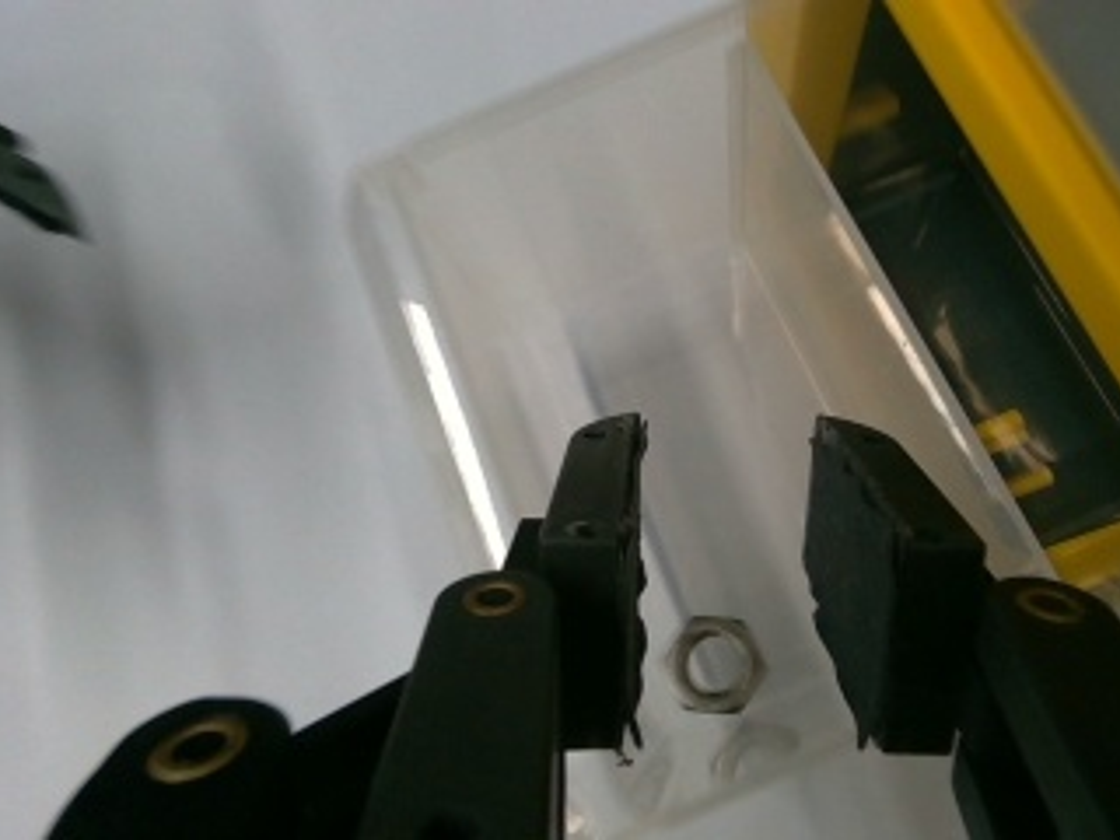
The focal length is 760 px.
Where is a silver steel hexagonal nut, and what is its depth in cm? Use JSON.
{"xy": [715, 701], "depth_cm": 17.2}
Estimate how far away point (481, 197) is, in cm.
15.0
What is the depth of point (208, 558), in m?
0.222
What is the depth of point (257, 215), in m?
0.254
